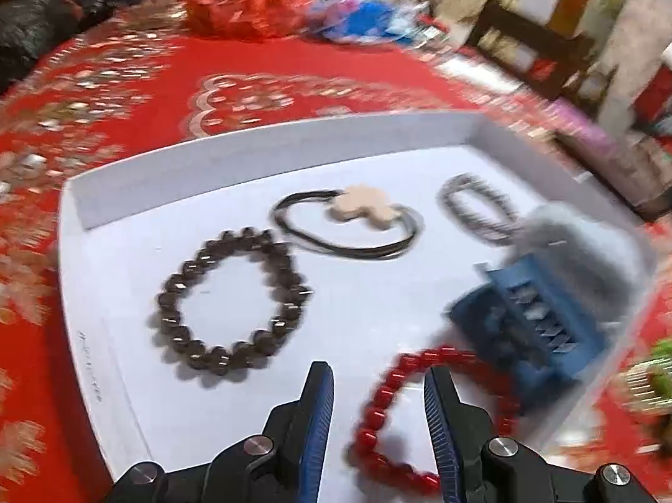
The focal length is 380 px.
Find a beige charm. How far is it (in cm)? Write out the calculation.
Location: (360, 199)
Edge pixels: (334, 198), (398, 212)
Apparent size = sqrt((398 - 334)^2 + (212 - 198)^2) = 66 px
Actual size: about 3.7 cm
Distance = focal length * actual size / apparent size = 380 * 3.7 / 66 = 21.3 cm
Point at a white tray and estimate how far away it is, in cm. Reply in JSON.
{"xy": [136, 216], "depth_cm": 17.7}
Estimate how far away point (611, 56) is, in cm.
251.8
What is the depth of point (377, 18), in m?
0.54
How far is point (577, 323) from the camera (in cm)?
13.7
